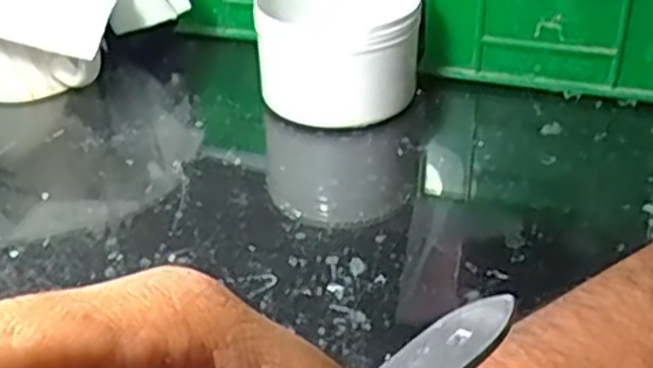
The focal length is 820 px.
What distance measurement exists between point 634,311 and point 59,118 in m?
0.377

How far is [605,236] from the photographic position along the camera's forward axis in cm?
36.8

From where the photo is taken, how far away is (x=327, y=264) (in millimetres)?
356

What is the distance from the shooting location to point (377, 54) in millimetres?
425

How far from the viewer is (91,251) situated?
366mm

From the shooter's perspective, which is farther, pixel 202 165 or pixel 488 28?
pixel 488 28

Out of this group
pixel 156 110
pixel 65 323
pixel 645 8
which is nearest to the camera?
pixel 65 323

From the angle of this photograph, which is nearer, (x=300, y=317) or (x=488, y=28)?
(x=300, y=317)

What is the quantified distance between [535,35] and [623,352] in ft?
0.947

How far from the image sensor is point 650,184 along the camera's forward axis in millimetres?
396

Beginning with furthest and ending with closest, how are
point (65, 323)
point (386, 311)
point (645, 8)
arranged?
point (645, 8)
point (386, 311)
point (65, 323)

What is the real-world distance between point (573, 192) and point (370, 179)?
0.097 metres

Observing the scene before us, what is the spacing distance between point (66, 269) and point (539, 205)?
21.7 cm

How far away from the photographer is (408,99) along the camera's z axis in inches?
18.03

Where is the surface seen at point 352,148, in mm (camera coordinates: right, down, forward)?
(14, -19, 431)

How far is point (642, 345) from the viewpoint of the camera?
0.687 feet

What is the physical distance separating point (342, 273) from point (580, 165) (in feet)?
0.460

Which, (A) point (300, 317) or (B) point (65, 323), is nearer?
(B) point (65, 323)

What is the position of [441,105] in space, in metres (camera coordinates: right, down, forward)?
(0.067, -0.046, 0.478)

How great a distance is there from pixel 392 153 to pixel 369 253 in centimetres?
8.3

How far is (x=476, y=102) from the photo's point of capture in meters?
0.478

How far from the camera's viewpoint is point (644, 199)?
1.268 ft

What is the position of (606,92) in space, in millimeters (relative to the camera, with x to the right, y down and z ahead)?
(158, -52, 464)
